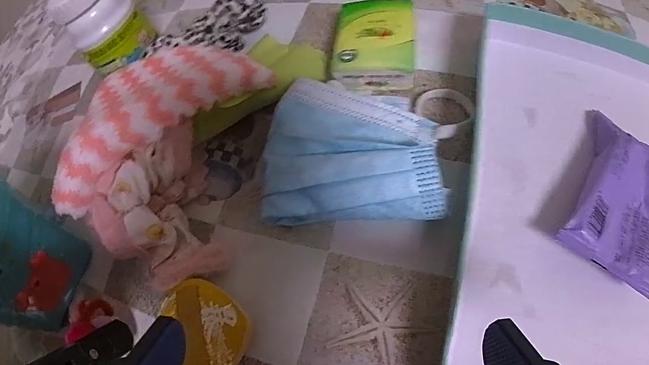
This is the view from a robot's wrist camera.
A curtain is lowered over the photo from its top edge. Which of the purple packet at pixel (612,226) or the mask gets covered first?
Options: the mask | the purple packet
the mask
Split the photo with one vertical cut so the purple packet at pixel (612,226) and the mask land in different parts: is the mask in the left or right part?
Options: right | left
left
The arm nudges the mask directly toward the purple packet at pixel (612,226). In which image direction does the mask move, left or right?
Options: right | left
right
